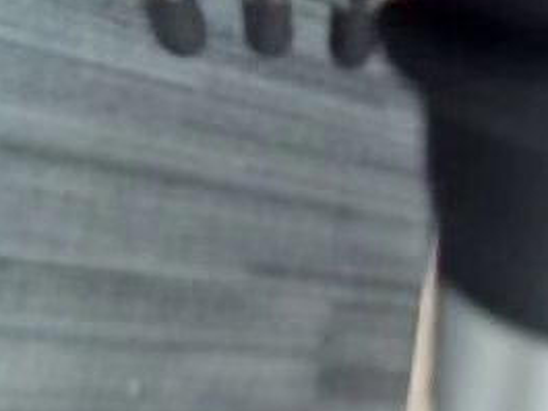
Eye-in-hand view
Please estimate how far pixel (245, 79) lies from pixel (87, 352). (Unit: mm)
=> 285
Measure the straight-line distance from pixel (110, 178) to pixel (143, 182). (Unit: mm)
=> 28
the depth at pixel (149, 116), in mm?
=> 580
